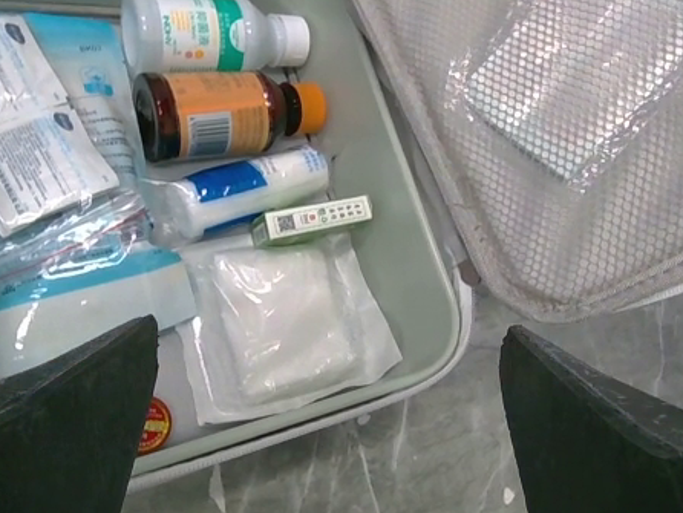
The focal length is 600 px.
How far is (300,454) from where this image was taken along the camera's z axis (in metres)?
0.310

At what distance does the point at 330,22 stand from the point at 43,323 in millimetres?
216

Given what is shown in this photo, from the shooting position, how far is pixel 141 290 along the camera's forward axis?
27.9 cm

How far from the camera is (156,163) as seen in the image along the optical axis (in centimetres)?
31.3

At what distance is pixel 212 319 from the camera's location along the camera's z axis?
0.299 m

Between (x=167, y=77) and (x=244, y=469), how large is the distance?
197 mm

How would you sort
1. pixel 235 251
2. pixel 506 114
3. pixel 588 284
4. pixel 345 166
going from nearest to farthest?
1. pixel 588 284
2. pixel 506 114
3. pixel 235 251
4. pixel 345 166

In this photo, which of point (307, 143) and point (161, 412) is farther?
point (307, 143)

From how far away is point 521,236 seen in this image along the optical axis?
0.270 m

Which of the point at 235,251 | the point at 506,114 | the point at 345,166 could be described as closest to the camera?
the point at 506,114

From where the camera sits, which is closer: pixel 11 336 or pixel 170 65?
pixel 11 336

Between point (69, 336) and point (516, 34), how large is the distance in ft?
0.801

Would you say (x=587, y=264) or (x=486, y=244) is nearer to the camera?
(x=587, y=264)

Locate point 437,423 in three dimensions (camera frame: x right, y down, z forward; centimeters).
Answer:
(5.7, 9.9, 35.2)

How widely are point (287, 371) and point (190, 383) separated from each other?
0.155ft

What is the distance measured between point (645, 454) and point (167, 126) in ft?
0.869

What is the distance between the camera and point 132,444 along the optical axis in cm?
13.3

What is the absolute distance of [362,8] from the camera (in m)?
0.302

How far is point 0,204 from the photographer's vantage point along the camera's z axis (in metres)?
0.256

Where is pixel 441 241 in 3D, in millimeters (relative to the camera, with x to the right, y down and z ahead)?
(49, -7, 292)

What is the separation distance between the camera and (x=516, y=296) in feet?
0.877

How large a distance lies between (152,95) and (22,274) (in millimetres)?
102

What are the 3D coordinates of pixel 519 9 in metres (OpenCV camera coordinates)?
(0.083, -0.115, 0.279)
